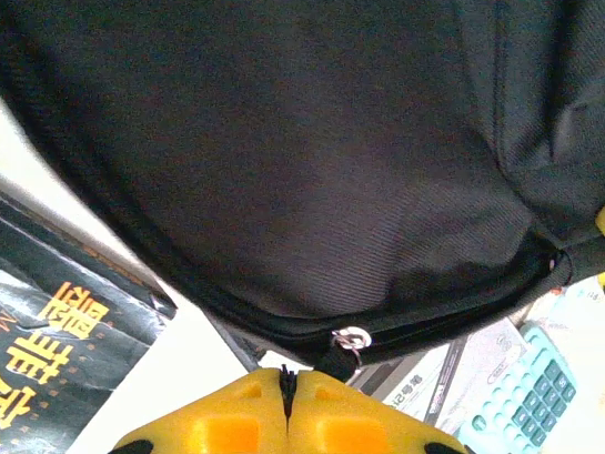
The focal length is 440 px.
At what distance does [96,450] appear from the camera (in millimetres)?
264

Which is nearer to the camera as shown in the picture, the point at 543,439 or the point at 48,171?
the point at 48,171

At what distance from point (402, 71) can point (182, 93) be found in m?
0.11

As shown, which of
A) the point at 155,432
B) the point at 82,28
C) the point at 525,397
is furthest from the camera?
the point at 525,397

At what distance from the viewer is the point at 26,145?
0.20 m

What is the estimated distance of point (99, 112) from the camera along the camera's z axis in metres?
0.19

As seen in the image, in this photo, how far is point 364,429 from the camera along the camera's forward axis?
72 millimetres

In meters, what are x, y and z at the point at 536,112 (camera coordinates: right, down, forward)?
(0.122, -0.060, 0.233)

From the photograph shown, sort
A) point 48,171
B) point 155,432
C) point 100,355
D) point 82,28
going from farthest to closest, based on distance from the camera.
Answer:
point 100,355
point 48,171
point 82,28
point 155,432

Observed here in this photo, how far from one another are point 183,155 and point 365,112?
3.47 inches

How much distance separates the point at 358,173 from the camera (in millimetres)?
207

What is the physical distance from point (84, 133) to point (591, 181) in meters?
0.25

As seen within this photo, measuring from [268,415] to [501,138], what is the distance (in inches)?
8.16

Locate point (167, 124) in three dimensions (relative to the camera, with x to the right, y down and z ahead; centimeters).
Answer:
(-6.1, -4.6, 19.6)

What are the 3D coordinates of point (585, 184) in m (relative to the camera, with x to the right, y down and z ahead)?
(0.145, -0.022, 0.229)

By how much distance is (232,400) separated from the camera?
0.250 ft

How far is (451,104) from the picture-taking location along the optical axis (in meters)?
0.23

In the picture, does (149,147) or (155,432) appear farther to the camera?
(149,147)

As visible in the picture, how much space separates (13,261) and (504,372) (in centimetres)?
33.9

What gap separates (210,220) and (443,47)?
0.14 meters

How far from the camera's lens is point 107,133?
0.19 metres

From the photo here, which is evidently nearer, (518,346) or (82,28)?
(82,28)

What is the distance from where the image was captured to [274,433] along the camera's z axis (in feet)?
0.22
